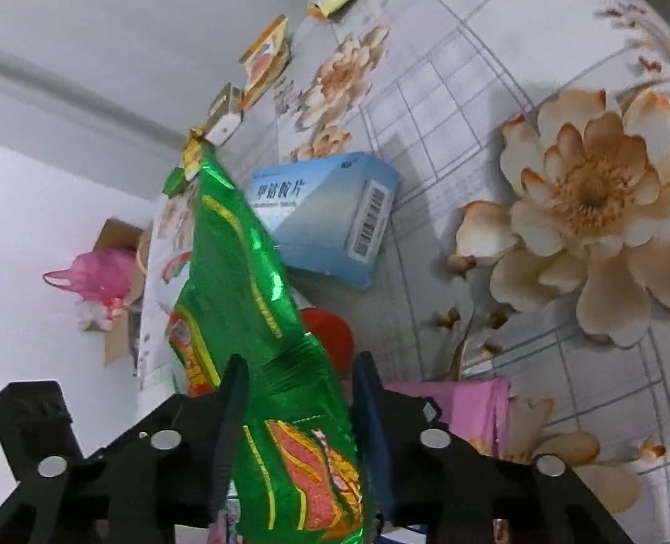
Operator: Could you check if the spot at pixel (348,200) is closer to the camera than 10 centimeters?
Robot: No.
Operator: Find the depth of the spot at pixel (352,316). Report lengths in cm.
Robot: 21.8 centimeters.
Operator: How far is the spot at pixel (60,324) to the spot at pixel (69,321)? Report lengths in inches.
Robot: 1.8 inches.
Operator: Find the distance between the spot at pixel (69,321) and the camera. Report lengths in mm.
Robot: 1407 millimeters.
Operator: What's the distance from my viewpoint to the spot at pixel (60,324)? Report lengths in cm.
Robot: 137.4 centimeters.
